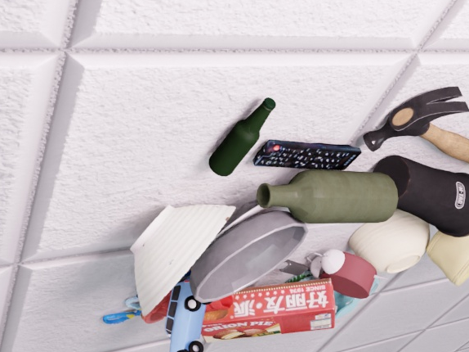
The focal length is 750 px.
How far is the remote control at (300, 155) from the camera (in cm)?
96.9
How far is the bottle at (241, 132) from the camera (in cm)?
86.0
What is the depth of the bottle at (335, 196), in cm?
99.8
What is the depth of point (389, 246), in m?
1.291
